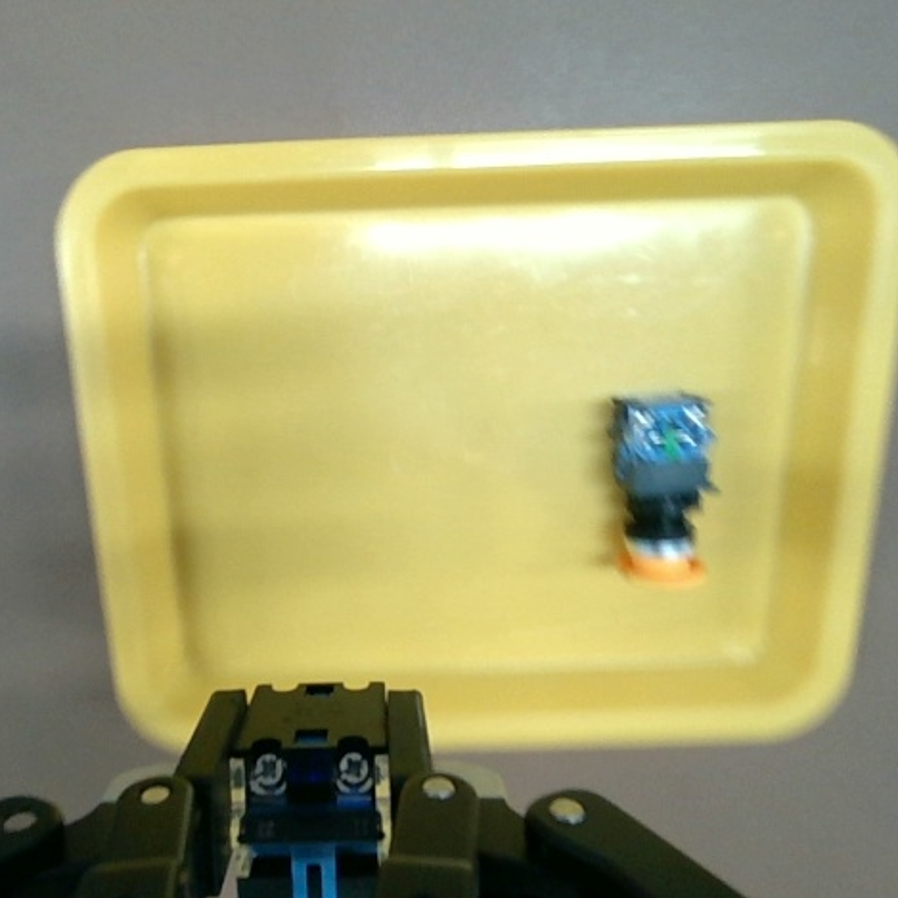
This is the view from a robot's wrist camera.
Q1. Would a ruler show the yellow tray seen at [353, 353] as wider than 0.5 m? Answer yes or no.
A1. No

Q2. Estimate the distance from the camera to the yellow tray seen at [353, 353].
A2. Approximately 0.327 m

